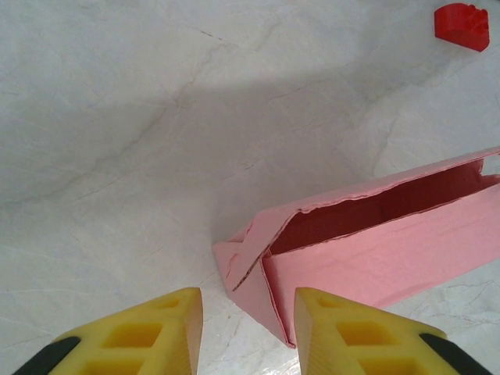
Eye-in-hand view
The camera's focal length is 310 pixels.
forward distance from the fingertips along the tool axis to the small red block at (x=462, y=25): 285mm
the small red block at (x=462, y=25) left/right of gripper: right
